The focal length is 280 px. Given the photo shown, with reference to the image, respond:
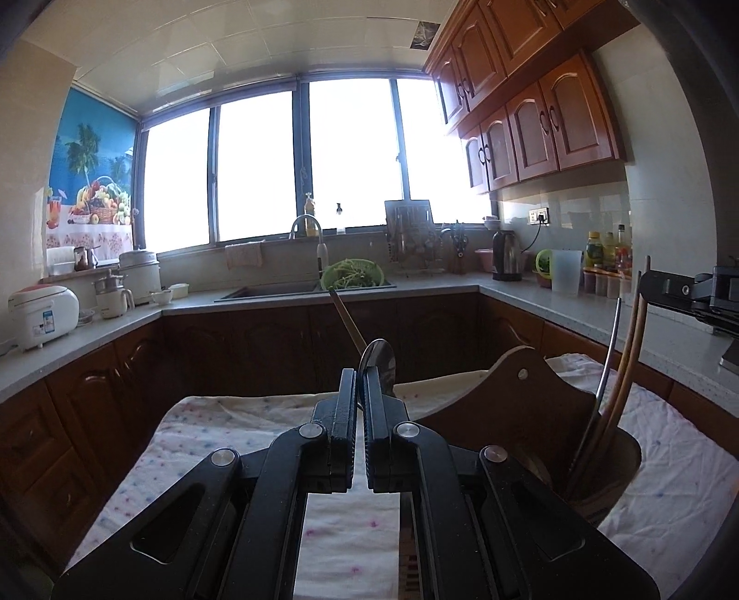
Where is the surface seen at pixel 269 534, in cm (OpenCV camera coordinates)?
(-1.7, 4.6, 4.1)

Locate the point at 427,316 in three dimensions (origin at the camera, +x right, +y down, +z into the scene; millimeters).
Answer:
(296, 55, 1154)

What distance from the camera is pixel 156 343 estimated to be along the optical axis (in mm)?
1048

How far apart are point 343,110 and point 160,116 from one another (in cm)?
148.8

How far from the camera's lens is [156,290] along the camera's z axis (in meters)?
1.34

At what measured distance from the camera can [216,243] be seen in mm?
1754

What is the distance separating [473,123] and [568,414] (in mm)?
1695

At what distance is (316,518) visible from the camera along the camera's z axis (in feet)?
0.71

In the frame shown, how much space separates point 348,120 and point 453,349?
1609mm

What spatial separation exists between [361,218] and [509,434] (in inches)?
68.84

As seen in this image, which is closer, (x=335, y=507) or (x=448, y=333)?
(x=335, y=507)

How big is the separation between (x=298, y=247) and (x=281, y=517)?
5.384ft

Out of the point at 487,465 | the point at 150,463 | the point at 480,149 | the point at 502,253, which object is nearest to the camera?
the point at 487,465

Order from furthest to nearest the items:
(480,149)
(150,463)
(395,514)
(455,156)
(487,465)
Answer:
(455,156)
(480,149)
(150,463)
(395,514)
(487,465)

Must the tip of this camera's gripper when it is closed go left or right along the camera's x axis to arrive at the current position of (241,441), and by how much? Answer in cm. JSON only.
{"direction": "left", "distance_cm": 15.6}

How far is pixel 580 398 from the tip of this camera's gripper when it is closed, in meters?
0.15

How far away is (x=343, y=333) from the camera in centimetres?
115.6

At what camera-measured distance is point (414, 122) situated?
5.541ft

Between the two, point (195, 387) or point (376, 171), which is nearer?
point (195, 387)

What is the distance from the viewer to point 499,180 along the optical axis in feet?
4.12

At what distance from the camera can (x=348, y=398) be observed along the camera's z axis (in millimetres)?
99

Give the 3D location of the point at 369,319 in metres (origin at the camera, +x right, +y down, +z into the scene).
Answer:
(0.058, 0.067, 1.146)

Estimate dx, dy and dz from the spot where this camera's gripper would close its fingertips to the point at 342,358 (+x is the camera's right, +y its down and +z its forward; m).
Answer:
(-0.053, 0.196, 1.046)

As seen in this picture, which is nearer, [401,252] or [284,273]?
[401,252]

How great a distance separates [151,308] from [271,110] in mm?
1539

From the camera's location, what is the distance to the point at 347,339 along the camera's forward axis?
1.16m

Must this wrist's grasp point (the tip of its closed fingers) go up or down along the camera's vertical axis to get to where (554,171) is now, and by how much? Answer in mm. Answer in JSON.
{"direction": "up", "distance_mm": 549}
